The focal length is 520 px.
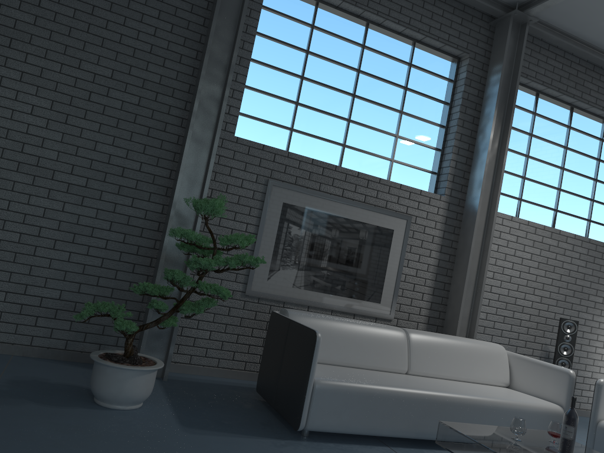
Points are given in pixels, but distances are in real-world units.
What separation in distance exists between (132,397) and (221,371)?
4.44 ft

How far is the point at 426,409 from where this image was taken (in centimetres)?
347

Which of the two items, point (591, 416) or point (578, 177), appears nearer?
point (591, 416)

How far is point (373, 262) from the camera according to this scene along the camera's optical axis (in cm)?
489

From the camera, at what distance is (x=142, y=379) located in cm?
308

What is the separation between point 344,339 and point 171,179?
1.86 m

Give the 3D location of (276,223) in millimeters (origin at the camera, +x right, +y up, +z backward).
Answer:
(-222, 28, -4525)

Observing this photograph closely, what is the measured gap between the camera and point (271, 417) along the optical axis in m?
3.50

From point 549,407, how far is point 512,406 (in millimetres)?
371

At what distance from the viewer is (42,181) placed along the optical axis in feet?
12.6

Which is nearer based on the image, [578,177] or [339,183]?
[339,183]

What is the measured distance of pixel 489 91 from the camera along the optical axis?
5.22 metres

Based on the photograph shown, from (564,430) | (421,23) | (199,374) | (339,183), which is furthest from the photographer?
(421,23)

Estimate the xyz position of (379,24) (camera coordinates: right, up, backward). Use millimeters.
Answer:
(757, 1972, -5107)

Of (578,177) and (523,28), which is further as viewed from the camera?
(578,177)

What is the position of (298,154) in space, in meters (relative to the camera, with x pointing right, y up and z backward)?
(-0.03, 0.63, -4.62)

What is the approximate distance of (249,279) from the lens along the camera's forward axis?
14.5 feet

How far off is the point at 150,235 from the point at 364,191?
1.96 metres

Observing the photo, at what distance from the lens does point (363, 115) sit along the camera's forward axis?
5.09m

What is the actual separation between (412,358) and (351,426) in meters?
1.05

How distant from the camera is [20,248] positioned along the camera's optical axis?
12.5ft

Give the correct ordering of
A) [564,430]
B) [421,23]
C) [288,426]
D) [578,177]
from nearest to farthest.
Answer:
[564,430]
[288,426]
[421,23]
[578,177]

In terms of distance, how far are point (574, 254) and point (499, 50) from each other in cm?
244
